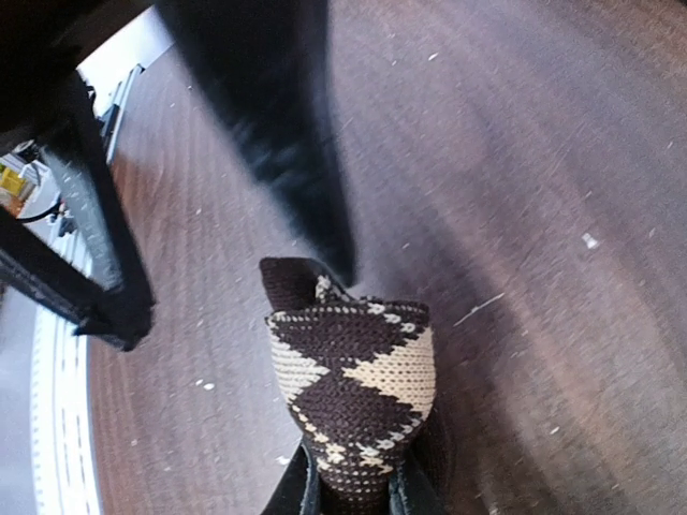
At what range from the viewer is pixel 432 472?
9.7 centimetres

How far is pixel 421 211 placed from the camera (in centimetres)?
13.4

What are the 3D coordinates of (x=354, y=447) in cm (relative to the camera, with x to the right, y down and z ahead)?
(0.1, 3.9, 6.8)

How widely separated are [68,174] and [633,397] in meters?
0.17

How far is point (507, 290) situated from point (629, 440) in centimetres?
6.3

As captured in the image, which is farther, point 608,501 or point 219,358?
point 219,358

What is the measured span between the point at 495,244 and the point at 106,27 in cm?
13.4

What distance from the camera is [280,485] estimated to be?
6.6 cm

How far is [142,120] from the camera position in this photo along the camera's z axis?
323 millimetres

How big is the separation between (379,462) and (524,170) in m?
0.11

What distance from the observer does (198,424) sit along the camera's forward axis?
0.14m

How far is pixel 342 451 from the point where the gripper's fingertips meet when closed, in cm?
2.8

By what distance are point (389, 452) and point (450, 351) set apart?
0.05 metres

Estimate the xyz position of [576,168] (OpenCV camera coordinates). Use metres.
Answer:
(0.082, -0.031, 0.111)

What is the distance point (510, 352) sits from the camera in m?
0.10

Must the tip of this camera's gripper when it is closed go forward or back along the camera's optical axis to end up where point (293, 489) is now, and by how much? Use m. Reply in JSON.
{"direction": "back", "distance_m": 0.027}

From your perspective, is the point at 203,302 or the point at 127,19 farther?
the point at 203,302

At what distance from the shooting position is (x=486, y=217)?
4.77 inches

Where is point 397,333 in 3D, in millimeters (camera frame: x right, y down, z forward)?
(10, 16, 74)

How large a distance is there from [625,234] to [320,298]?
9.9 cm

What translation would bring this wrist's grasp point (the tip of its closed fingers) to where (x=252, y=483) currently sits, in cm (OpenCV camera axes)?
(-3.9, 3.5, 2.8)

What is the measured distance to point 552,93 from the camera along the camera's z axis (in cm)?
12.7

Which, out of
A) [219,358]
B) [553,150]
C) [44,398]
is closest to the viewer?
[553,150]

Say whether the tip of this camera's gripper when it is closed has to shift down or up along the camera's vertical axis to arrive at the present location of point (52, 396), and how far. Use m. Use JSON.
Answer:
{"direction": "down", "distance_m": 0.062}

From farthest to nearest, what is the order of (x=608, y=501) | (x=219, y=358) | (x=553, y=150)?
(x=219, y=358), (x=553, y=150), (x=608, y=501)

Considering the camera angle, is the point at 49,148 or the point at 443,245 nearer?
the point at 49,148

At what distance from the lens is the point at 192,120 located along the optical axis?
10.08 inches
